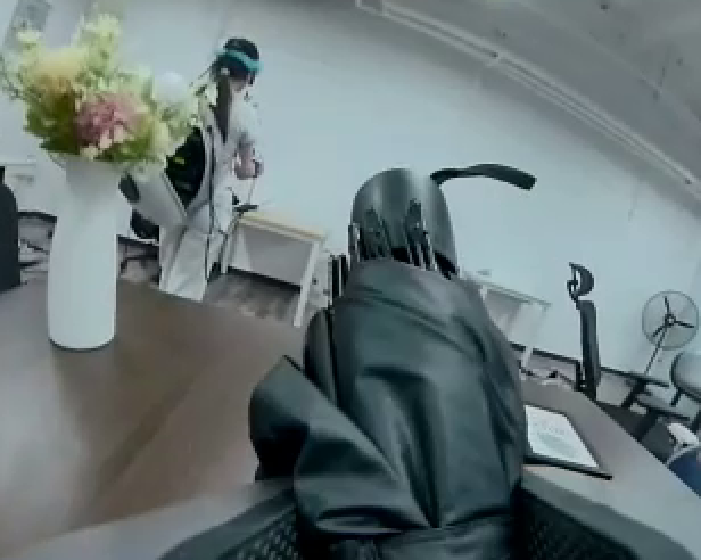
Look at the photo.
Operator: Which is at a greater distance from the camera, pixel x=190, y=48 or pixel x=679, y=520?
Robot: pixel x=190, y=48
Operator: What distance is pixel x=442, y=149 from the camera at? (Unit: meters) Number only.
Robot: 3.12
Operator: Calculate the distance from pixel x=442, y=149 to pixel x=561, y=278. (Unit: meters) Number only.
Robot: 1.95
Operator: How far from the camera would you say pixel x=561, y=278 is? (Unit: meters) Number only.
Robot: 3.40
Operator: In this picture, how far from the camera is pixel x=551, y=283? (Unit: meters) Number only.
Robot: 3.40
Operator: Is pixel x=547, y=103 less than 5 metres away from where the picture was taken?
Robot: yes
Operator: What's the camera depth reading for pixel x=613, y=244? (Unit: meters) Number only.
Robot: 3.35
